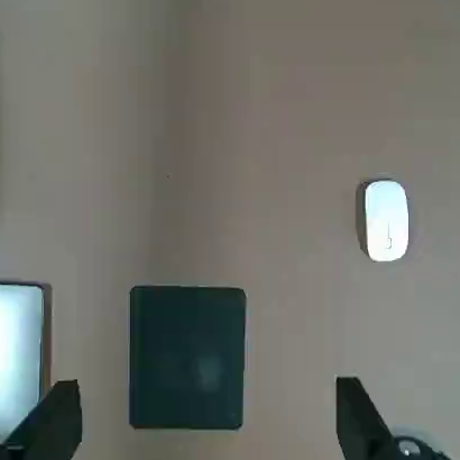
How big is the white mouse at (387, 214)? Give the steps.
Physical size ≈ 11.2 cm
Endpoints: (387, 181), (387, 260)
Apparent size = 260 - 181 = 79 px
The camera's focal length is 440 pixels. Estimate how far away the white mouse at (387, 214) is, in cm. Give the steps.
Distance from the camera = focal length · physical size / apparent size = 440 · 11.2 / 79 = 62.4 cm
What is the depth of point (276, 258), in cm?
61.8
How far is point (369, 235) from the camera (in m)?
0.611
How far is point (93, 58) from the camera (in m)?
0.600
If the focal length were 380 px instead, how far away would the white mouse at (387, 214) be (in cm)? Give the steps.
Distance from the camera = focal length · physical size / apparent size = 380 · 11.2 / 79 = 53.9 cm
